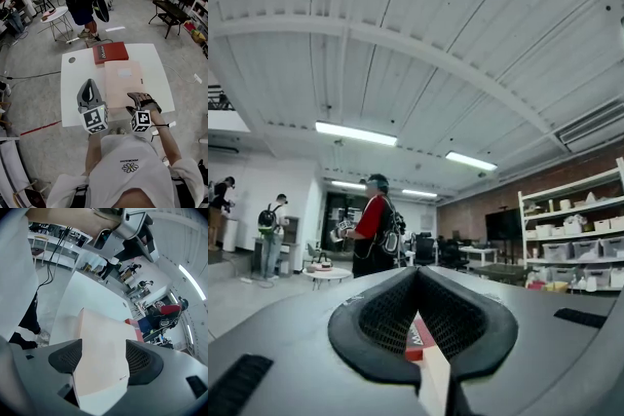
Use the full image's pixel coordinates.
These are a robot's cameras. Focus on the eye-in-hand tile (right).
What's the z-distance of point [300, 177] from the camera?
3.233 meters, roughly.
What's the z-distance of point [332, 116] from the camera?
2.061 meters, roughly.
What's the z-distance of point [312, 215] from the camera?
3.701 meters, roughly.
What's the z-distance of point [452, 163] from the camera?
3.591 meters, roughly.
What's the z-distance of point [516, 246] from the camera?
3.295 meters, roughly.
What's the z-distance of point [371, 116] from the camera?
2.124 meters, roughly.
